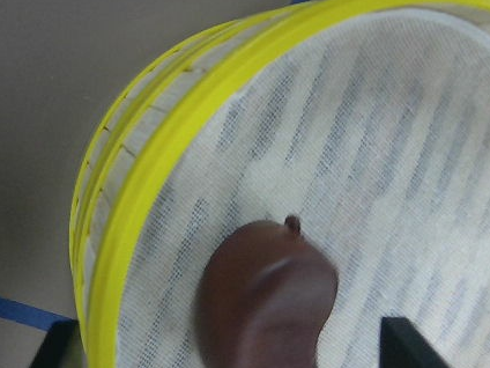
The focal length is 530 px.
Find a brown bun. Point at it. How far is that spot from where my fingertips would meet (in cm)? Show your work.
Where the fingertips would meet: at (227, 335), depth ≈ 16.0 cm
Brown bun: at (266, 325), depth ≈ 16.7 cm
Forward = object depth − fingertip depth = 16.7 − 16.0 = 0.7 cm
Right of the fingertips ≈ 1.3 cm
Down from the fingertips ≈ -0.1 cm
Distance = √(forward² + right² + down²) = √(0.7² + 1.3² + (-0.1)²) = 1.5 cm
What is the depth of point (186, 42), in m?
0.266
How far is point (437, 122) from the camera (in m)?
0.216
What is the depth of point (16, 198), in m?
0.262
